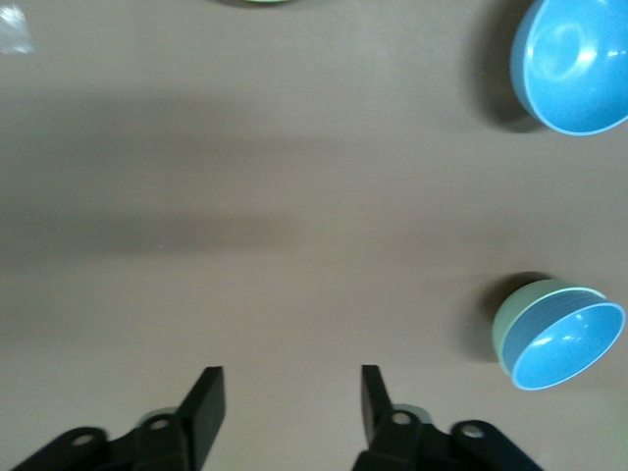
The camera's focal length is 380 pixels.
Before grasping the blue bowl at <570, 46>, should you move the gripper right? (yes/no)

Yes.

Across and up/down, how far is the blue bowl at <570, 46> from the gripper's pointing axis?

Right 9.1in; up 8.5in.

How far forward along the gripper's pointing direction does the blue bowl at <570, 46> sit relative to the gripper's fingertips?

About 7.3in.

